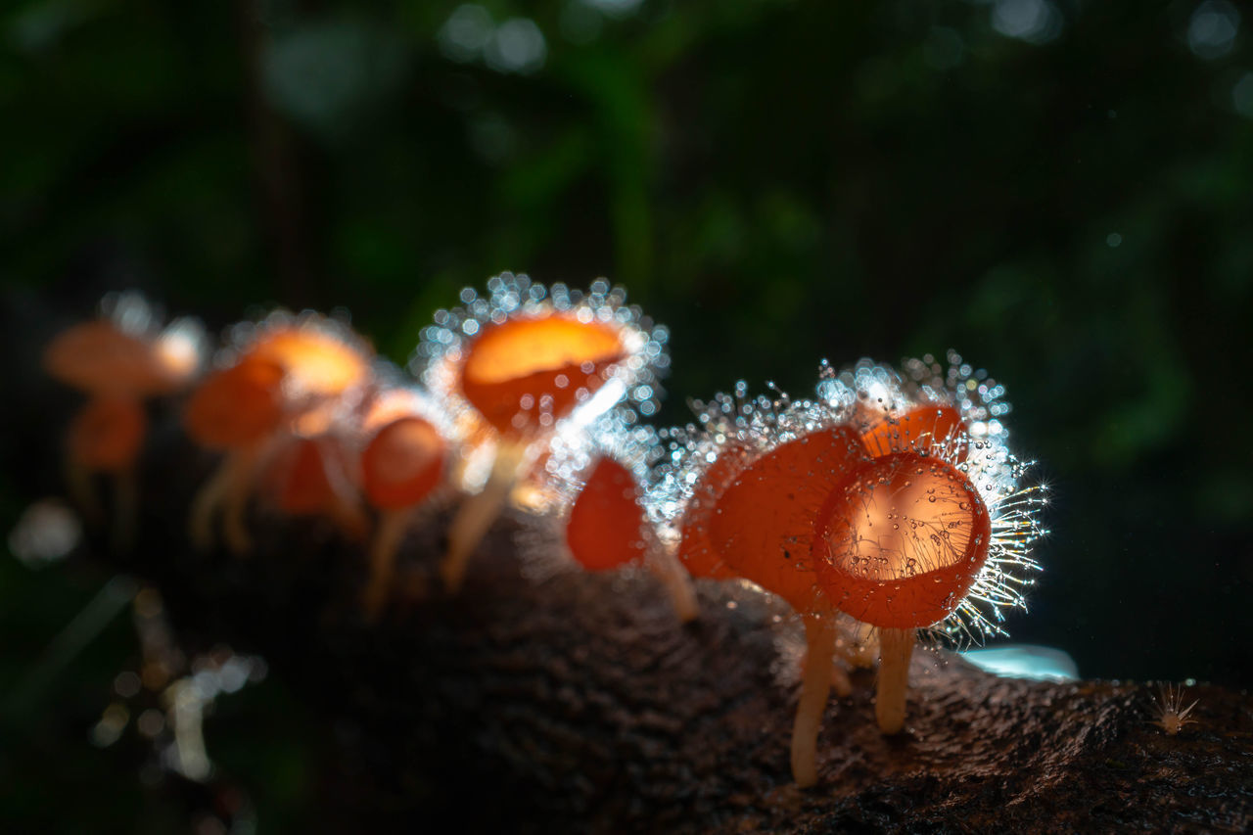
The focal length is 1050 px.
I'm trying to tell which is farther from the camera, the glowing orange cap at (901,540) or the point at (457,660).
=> point at (457,660)
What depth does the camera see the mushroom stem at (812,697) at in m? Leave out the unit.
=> 0.080
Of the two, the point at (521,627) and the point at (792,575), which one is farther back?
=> point at (521,627)
